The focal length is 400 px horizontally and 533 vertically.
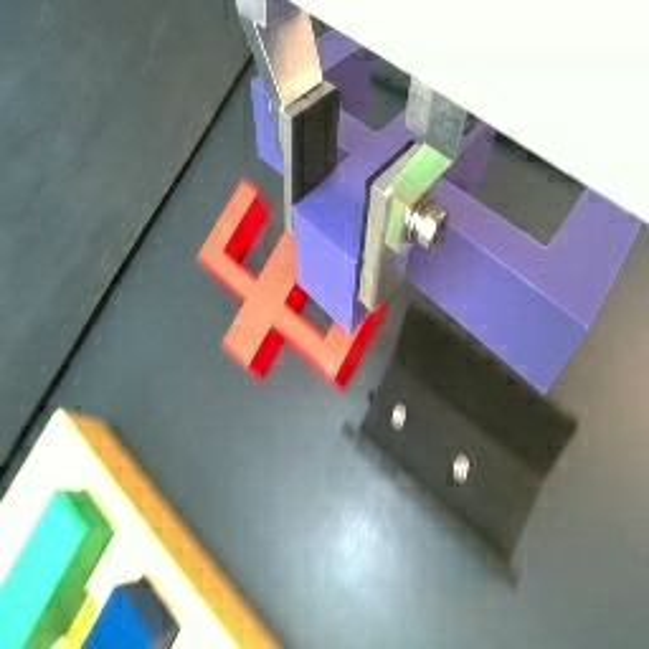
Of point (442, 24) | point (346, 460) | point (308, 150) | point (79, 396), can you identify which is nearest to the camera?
point (442, 24)

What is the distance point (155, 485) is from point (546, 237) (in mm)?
359

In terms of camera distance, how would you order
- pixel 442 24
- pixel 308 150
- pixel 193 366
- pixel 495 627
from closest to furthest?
1. pixel 442 24
2. pixel 308 150
3. pixel 495 627
4. pixel 193 366

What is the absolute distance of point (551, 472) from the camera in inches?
10.66

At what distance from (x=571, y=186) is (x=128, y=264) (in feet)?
1.371

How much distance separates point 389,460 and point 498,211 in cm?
18.5

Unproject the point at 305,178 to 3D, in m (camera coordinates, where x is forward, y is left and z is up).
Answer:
(0.157, 0.004, 0.044)

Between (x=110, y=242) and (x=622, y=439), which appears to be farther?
(x=110, y=242)

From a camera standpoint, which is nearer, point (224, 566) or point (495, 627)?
point (495, 627)

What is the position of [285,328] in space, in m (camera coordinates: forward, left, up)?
(0.316, 0.025, -0.001)

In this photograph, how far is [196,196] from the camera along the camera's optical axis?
1.361ft

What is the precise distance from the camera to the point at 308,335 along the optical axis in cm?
30.9

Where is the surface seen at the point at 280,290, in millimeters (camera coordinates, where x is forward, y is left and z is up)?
(326, 30, 23)

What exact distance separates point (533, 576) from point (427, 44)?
0.276 metres

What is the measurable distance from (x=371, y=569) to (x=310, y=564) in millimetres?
45

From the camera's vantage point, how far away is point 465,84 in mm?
69

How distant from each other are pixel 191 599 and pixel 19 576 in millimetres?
117

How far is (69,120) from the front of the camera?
37.1cm

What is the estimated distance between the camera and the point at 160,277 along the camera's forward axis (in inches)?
15.73

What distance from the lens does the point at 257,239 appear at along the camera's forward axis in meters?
0.381

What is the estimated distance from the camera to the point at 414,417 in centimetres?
29.7

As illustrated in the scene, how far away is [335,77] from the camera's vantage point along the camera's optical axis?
0.218m

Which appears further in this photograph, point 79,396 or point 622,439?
point 79,396
